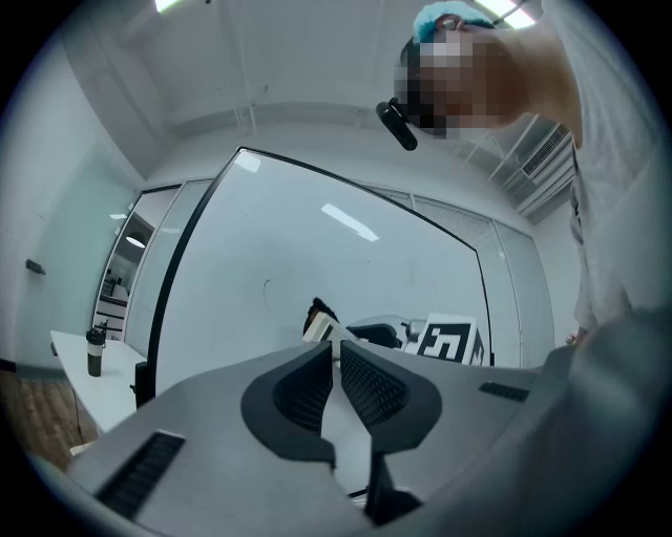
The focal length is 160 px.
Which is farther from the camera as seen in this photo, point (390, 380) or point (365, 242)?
point (365, 242)

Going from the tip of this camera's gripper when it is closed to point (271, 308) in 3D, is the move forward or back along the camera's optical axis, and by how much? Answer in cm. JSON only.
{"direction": "forward", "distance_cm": 16.5}

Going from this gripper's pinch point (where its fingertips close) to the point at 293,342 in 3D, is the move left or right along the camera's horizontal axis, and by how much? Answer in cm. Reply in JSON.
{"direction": "left", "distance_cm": 8.6}

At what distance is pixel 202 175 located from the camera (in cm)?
114.4

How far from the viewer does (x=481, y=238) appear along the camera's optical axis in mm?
1209

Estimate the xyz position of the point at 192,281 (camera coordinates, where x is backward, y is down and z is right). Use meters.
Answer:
(-0.230, 0.026, -0.260)

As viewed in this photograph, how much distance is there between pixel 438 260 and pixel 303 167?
0.56 metres

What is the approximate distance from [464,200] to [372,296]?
1.77 m

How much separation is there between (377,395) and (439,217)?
155.1 cm

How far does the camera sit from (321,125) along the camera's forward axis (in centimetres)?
153.9

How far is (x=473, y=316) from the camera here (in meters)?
0.54

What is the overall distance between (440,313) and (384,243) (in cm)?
29.6

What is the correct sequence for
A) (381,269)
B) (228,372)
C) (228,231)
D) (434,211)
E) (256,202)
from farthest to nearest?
(434,211) → (381,269) → (256,202) → (228,231) → (228,372)

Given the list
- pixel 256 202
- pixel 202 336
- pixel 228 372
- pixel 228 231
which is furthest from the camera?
pixel 256 202

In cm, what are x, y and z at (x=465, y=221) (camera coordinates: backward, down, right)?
(-125.9, -44.3, 125.6)

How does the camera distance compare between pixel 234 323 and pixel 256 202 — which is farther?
pixel 256 202

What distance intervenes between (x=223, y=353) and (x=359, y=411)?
0.827ft

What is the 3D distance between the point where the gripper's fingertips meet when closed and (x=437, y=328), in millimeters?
113

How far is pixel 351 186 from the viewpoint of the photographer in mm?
466

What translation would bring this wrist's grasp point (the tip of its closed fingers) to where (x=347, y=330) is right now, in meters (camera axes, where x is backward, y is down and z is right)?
(-0.134, 0.049, 0.010)

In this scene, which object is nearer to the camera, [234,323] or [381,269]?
[234,323]

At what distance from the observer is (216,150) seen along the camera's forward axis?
1274 millimetres

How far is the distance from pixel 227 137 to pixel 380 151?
1804 mm

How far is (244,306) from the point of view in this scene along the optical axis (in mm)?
257

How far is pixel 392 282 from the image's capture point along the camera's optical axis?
40.6 centimetres

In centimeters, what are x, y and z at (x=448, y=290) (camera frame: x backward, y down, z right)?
(-50.8, 8.3, 41.3)

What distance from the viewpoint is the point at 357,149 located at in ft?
4.64
